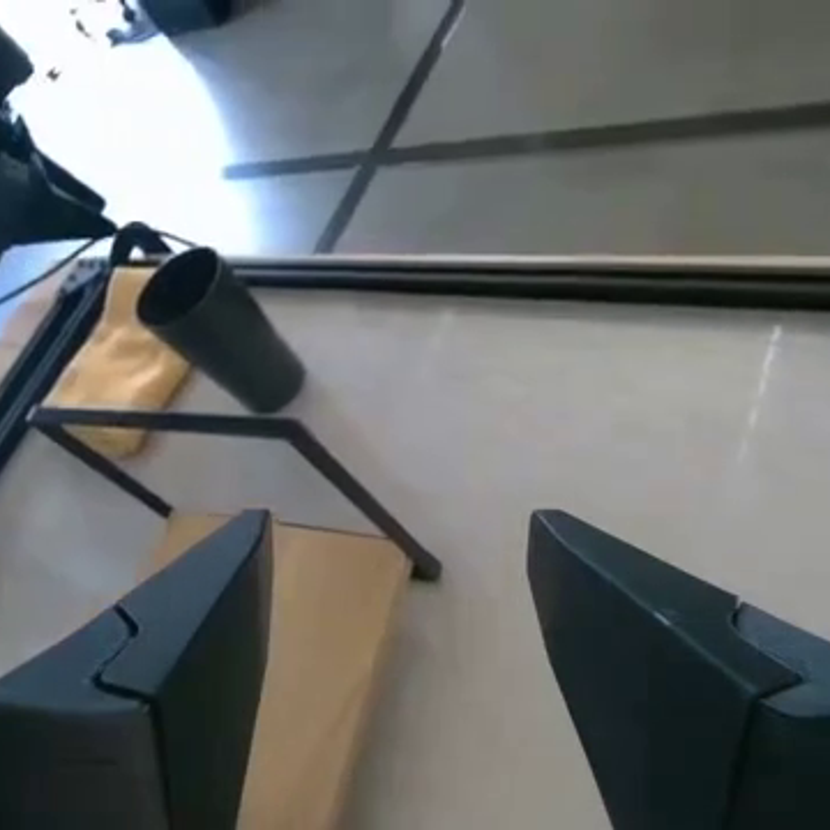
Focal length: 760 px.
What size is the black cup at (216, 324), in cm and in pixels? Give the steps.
Physical size ≈ 14.7 cm
Opposite edges: (159, 267), (292, 401)
Size in pixels = √((292 - 159)² + (401 - 267)²) = 189 px
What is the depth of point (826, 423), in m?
0.408
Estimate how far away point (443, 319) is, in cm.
58.4
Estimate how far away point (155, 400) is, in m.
0.687
